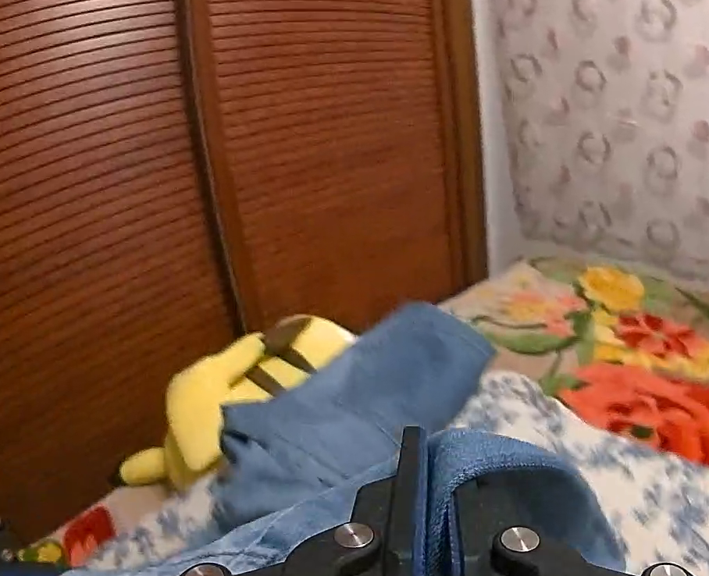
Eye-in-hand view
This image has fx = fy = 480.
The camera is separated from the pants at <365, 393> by 47.4 cm.
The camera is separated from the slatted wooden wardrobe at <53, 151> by 68.7 cm.
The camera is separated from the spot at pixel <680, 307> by 108.7 cm.
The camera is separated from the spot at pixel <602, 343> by 101.5 cm.
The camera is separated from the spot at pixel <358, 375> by 51.0 cm.
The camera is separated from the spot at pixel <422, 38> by 114.6 cm.
